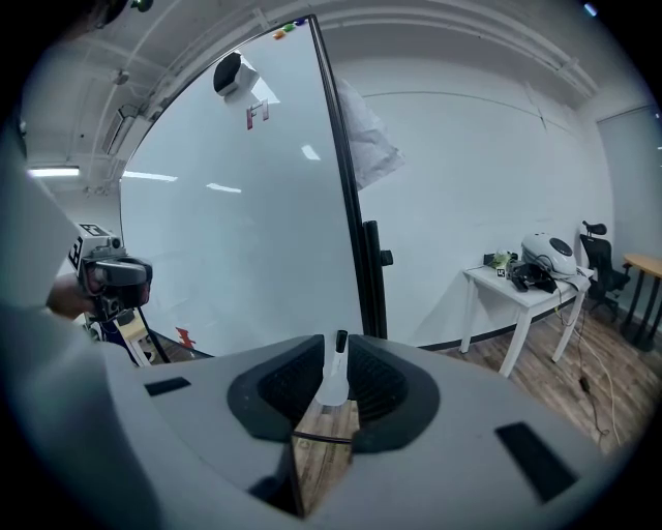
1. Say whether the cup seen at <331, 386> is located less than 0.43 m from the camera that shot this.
yes
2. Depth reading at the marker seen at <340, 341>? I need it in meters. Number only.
0.264
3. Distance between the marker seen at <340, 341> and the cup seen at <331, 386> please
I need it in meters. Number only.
0.120
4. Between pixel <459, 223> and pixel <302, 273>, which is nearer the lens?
pixel <302, 273>
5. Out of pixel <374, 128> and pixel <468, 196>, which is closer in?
pixel <374, 128>
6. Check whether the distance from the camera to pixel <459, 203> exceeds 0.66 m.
yes
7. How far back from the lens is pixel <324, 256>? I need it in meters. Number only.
0.252
